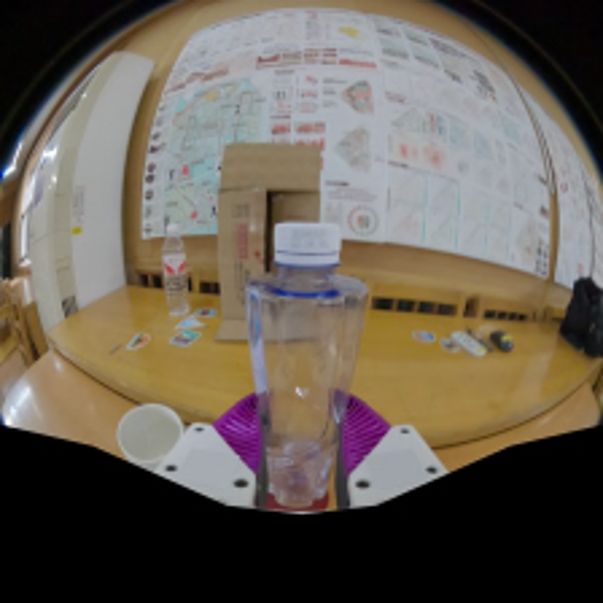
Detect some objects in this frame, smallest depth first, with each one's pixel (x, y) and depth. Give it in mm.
1. white cup: [146, 434]; 191 mm
2. small sticker card: [138, 340]; 413 mm
3. brown cardboard box: [262, 187]; 441 mm
4. small sticker card: [184, 337]; 450 mm
5. small sticker card: [448, 345]; 464 mm
6. white remote control: [461, 337]; 490 mm
7. wooden chair: [405, 297]; 669 mm

